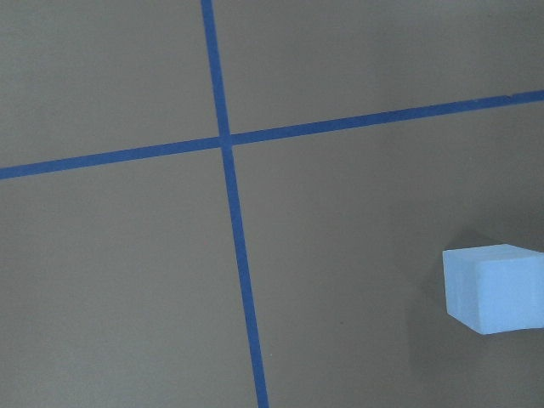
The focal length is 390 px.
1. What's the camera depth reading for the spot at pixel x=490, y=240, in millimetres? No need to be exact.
379 millimeters
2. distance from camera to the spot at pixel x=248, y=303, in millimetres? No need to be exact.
375 millimeters
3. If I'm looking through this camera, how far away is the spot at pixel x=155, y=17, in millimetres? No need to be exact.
365 millimeters
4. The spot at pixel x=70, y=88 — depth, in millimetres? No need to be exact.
365 millimeters
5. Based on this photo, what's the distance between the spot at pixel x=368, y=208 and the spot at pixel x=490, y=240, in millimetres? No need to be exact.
122 millimeters
